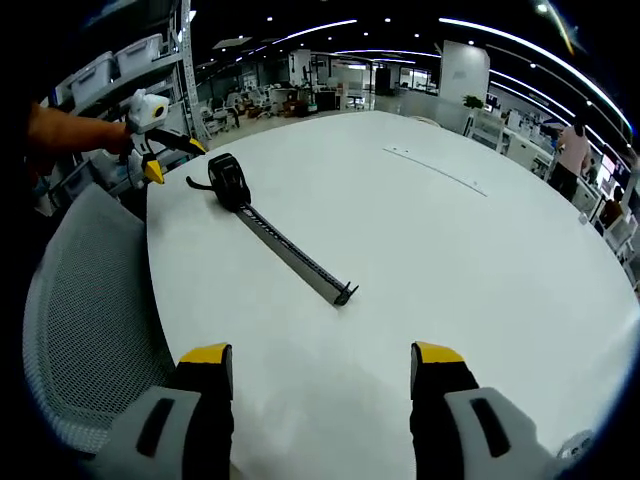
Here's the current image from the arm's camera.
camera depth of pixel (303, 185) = 36.8 cm
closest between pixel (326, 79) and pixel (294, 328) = pixel (294, 328)
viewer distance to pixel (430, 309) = 19.3 cm
